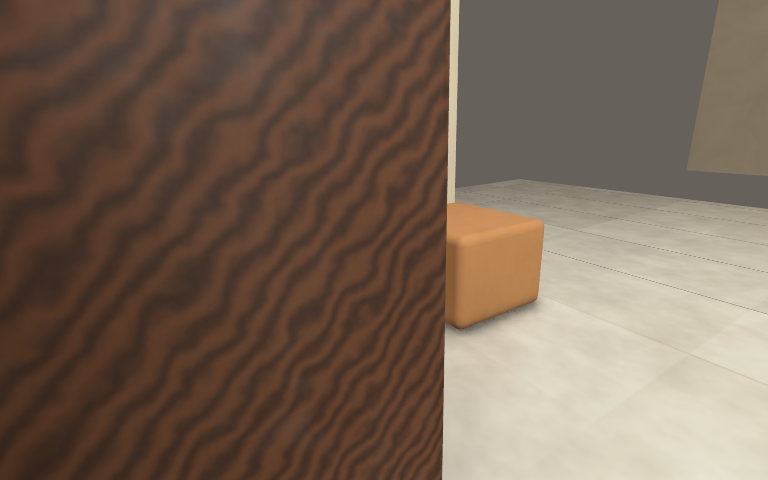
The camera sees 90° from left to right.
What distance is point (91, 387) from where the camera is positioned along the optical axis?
0.19 m

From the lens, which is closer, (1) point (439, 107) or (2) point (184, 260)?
(2) point (184, 260)

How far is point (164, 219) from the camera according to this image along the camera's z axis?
0.19 metres

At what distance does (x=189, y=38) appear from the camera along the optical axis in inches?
7.12

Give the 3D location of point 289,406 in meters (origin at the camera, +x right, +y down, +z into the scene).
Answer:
(-0.063, 0.110, 0.256)

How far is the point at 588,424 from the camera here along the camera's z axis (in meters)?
0.59

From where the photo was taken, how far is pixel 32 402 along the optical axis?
0.593ft

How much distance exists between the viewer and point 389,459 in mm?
320

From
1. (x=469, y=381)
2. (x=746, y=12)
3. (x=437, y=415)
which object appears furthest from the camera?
(x=746, y=12)

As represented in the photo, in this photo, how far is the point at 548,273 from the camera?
118.2cm

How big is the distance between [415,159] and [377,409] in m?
0.19

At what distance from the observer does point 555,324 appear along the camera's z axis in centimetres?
88.6

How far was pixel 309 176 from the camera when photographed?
22.7 centimetres

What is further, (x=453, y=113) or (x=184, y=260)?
(x=453, y=113)

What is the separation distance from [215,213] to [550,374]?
2.281 ft

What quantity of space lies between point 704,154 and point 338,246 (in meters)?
4.05

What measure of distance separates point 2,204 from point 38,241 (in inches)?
0.75

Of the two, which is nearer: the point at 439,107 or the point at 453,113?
the point at 439,107

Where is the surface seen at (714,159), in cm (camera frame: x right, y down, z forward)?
(269.1, -65.5, 314.8)

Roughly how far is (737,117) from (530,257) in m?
3.29

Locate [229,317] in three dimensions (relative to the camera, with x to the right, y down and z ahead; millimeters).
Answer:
(-88, 44, 221)

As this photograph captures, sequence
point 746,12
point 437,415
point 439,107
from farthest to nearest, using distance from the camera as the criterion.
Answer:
1. point 746,12
2. point 437,415
3. point 439,107

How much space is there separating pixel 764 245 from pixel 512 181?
5.679ft
